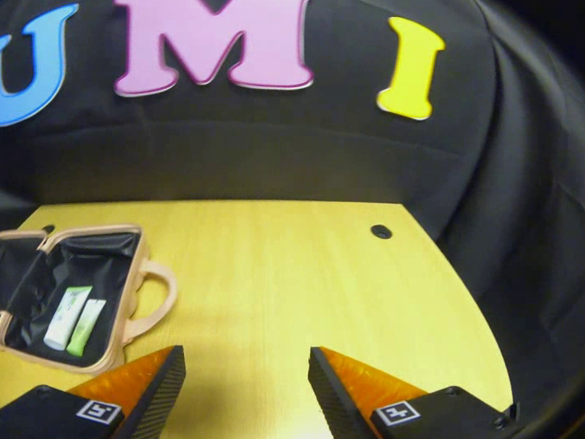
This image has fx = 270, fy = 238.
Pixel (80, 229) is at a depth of 0.369 m.
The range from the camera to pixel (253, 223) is 0.575 m.
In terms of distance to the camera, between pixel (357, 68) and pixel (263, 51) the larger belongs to pixel (357, 68).
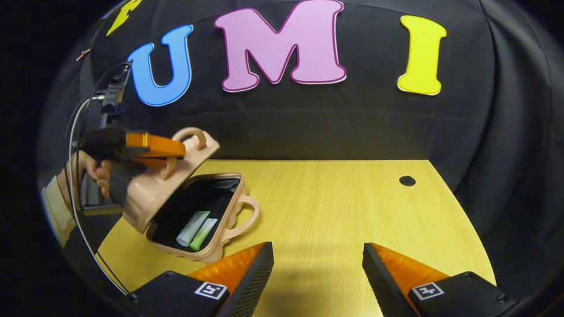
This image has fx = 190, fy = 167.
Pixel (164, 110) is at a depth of 0.598 m.
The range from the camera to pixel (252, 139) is 0.664 m.
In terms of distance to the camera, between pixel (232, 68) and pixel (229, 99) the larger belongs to pixel (229, 99).
